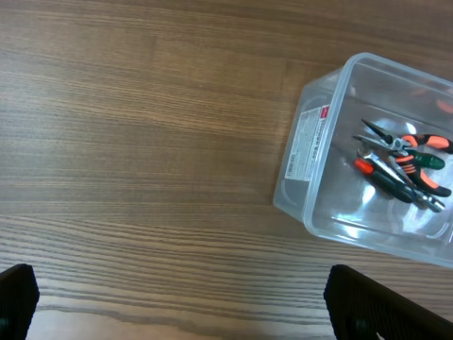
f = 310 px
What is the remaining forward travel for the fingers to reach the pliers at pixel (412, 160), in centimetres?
29.0 centimetres
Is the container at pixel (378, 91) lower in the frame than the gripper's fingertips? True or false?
False
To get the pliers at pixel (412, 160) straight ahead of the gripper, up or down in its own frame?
Down
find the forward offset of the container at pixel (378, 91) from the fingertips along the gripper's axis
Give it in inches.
12.5 inches
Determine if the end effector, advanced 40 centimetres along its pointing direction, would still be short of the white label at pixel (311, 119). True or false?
False
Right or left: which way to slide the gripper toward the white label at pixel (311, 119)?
Right
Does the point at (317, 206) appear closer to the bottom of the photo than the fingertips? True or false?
False
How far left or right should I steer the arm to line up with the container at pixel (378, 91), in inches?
Right: 9.7 inches
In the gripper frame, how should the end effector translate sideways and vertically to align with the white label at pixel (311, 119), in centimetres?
Right: 13.9 centimetres and down: 2.3 centimetres
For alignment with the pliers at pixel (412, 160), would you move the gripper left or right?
Right
